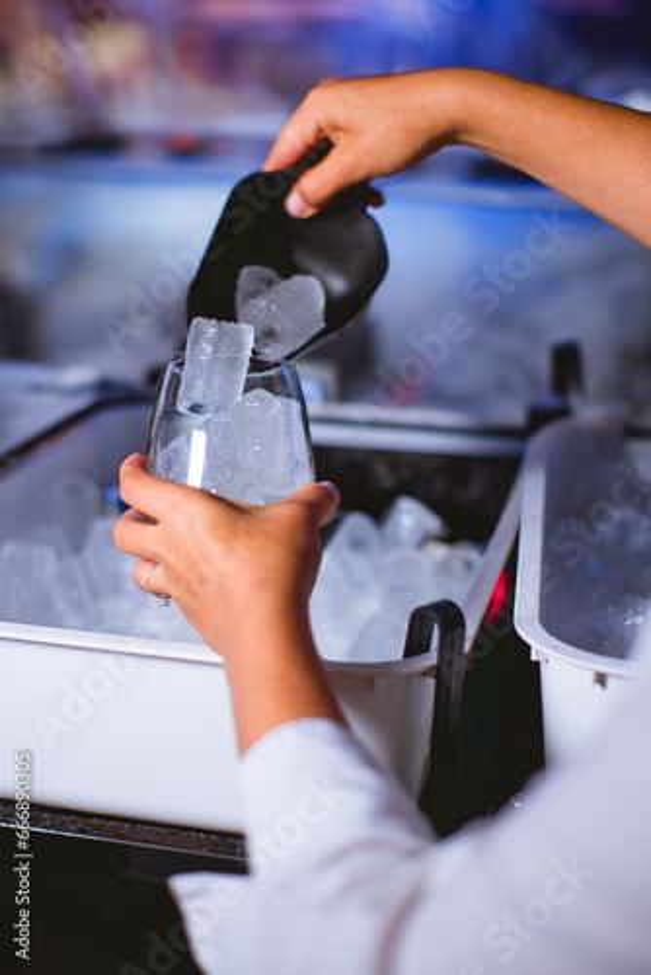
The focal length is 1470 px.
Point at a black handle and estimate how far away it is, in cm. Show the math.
Pixel: (443, 706)
Edge pixels: (439, 599), (445, 835)
Apparent size = √((445 − 439)² + (835 − 599)²) = 236 px
True size ≈ 12.1 cm
Depth = focal length × true size ÷ apparent size = 1470 × 12.1 ÷ 236 = 75.4 cm
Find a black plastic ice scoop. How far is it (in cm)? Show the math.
Pixel: (291, 250)
Edge pixels: (205, 252), (384, 246)
Apparent size = √((384 − 205)² + (252 − 246)²) = 179 px
True size ≈ 11.3 cm
Depth = focal length × true size ÷ apparent size = 1470 × 11.3 ÷ 179 = 92.8 cm
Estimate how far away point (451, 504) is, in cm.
115.4
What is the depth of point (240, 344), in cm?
78.1
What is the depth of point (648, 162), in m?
0.81
